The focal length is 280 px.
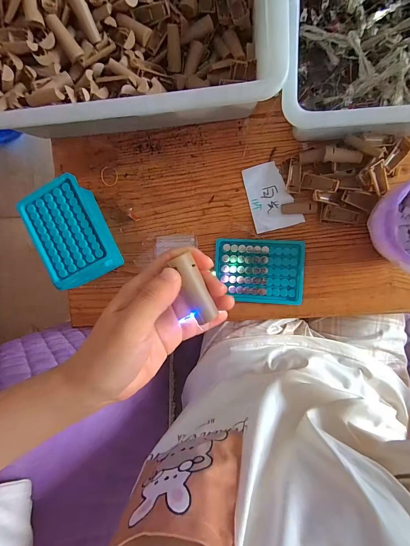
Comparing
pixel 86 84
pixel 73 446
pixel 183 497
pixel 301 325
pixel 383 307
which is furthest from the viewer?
pixel 301 325

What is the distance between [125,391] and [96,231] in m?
0.258

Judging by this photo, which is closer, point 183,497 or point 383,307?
point 183,497

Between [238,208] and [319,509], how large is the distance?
1.165ft

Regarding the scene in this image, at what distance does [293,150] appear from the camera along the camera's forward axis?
1.337 feet

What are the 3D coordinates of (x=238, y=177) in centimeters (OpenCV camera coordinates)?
(5.2, -14.5, 42.1)

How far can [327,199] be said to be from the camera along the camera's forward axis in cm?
39.9

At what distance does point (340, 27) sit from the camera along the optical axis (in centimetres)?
31.1

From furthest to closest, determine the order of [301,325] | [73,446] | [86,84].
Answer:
[301,325]
[86,84]
[73,446]

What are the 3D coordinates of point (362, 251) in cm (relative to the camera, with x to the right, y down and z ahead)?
(22.9, -3.1, 40.2)

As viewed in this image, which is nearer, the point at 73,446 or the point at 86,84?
the point at 73,446

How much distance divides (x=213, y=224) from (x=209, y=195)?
4.5 centimetres

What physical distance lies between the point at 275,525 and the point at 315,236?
333 mm

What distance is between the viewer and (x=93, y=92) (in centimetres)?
34.0

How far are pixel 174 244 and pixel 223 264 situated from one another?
0.086 meters

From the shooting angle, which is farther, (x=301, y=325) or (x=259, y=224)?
(x=301, y=325)

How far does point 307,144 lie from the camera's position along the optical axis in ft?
1.315

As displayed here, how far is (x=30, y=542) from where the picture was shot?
0.235m

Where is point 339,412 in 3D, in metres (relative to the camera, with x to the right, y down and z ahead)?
(0.176, 0.182, 0.362)

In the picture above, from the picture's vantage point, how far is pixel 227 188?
42.6 cm

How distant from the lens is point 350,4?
1.003 feet

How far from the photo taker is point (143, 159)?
1.442 ft

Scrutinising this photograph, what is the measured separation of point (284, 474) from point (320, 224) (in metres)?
0.312
